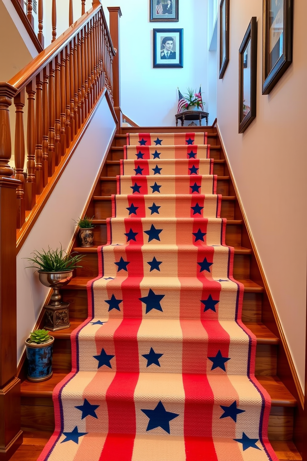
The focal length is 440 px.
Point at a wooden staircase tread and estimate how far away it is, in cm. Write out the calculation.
Position in the image: (60, 375)
Edge pixels: (21, 384), (293, 397)
Size in the image = √((293 − 21)² + (397 − 384)²) = 272 px
Actual size ≈ 114.3 cm
Depth = focal length × actual size ÷ size in the image = 440 × 114.3 ÷ 272 = 184.9 cm
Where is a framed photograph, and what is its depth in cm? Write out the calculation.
Position in the image: (248, 76)
Edge pixels: (244, 131), (252, 17)
Size in the image = √((252 − 244)² + (131 − 17)²) = 114 px
Actual size ≈ 63.6 cm
Depth = focal length × actual size ÷ size in the image = 440 × 63.6 ÷ 114 = 245.5 cm
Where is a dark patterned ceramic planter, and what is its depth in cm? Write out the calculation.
Position in the image: (39, 360)
Edge pixels: (38, 380), (40, 344)
Size in the image = √((40 − 38)² + (380 − 344)²) = 36 px
Actual size ≈ 15.6 cm
Depth = focal length × actual size ÷ size in the image = 440 × 15.6 ÷ 36 = 190.7 cm
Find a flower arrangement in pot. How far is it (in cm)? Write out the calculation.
Position in the image: (55, 280)
Edge pixels: (54, 250), (57, 329)
Size in the image = √((57 − 54)² + (329 − 250)²) = 79 px
Actual size ≈ 37.1 cm
Depth = focal length × actual size ÷ size in the image = 440 × 37.1 ÷ 79 = 206.6 cm
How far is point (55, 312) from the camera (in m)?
2.058
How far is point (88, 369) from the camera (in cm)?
199.1
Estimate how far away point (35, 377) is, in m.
1.891
